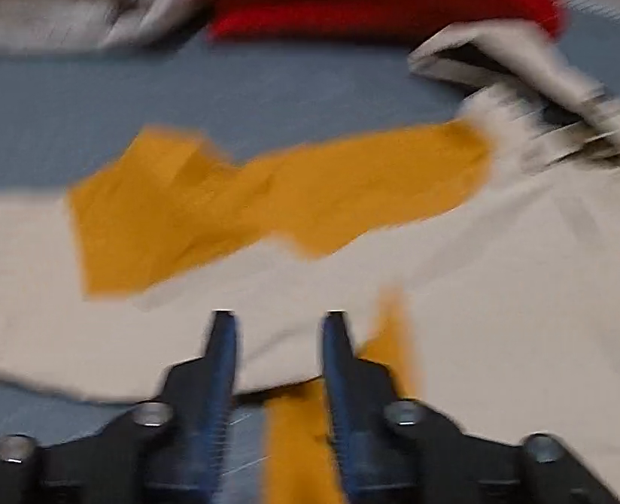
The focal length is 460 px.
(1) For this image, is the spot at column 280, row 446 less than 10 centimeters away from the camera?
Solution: No.
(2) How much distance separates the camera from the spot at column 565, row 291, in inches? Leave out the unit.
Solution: 13.2
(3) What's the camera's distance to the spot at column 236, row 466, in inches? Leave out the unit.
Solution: 10.1
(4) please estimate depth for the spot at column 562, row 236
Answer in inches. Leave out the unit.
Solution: 14.8
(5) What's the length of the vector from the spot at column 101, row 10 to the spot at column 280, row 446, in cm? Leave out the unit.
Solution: 62.9
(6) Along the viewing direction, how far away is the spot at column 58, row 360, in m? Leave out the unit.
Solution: 0.273
